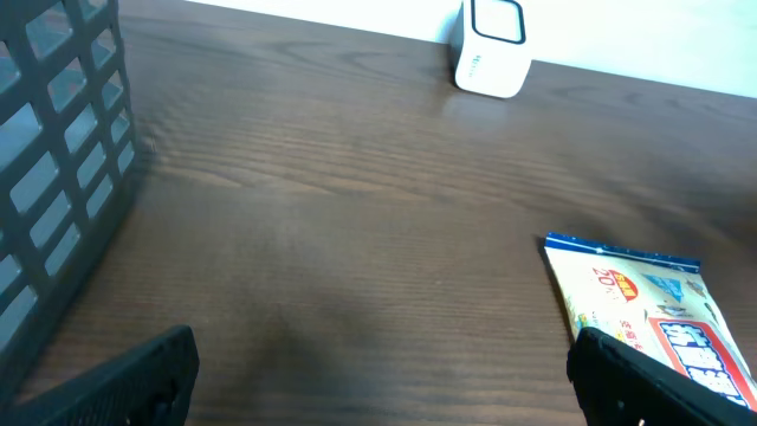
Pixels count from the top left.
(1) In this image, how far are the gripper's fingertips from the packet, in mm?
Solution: Approximately 267mm.
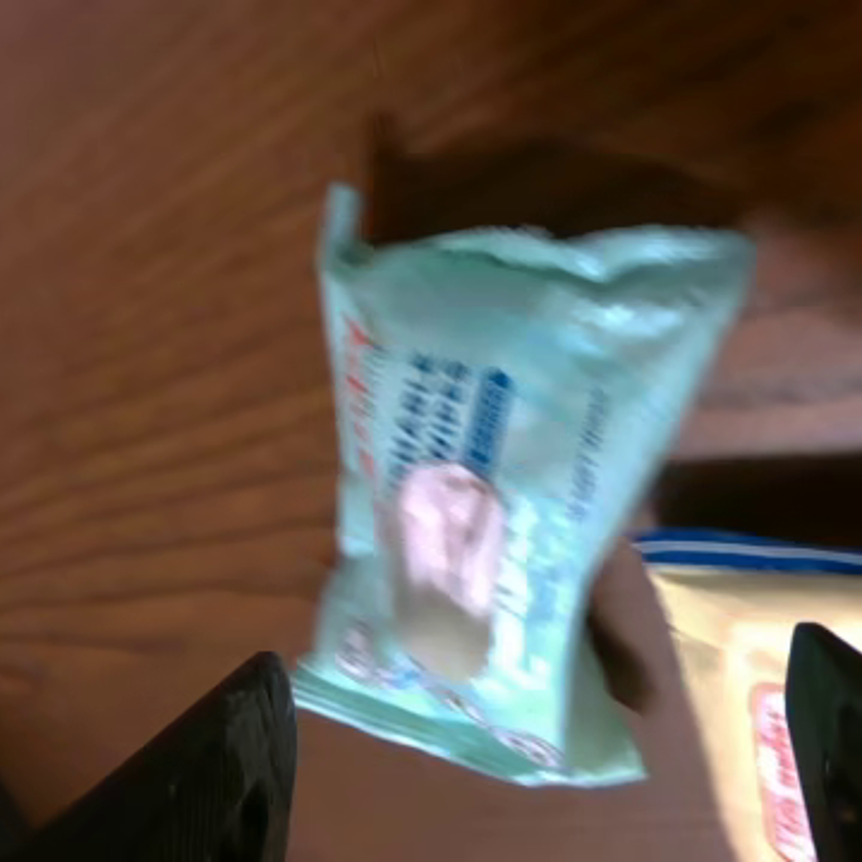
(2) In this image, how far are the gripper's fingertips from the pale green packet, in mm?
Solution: Approximately 56mm.
